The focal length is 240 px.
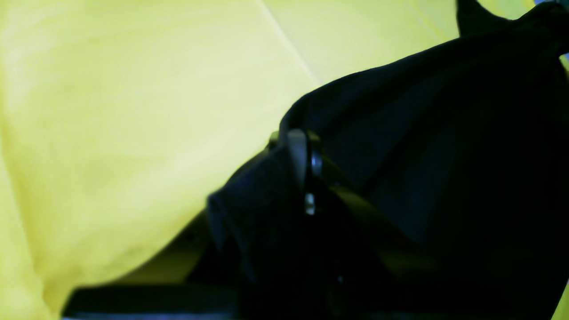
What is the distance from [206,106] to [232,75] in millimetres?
36

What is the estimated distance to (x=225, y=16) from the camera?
0.688ft

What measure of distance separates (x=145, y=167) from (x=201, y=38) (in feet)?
0.377

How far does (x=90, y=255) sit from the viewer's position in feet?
0.442

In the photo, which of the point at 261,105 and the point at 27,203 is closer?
the point at 27,203

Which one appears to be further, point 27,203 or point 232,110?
point 232,110

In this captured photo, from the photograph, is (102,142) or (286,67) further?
(286,67)

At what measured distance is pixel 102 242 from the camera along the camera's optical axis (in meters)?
0.138

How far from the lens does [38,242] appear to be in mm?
128

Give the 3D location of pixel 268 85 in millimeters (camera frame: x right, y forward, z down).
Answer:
(-18, 208, -66)

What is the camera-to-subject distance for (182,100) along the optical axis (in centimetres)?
18.1

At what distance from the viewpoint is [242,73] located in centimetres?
20.4

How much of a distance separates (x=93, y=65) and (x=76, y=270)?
13.1cm

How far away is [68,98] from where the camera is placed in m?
0.153

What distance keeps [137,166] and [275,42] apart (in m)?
0.155

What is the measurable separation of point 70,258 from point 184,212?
0.062m

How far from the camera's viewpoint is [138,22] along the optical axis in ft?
0.593

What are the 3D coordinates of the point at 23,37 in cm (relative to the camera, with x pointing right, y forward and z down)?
(-17.2, 15.2, -8.1)

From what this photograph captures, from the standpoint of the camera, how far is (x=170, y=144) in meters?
0.169

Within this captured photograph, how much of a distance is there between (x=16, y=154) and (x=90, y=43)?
85mm

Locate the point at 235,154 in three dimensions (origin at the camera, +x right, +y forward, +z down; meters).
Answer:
(-0.041, 0.183, -0.006)
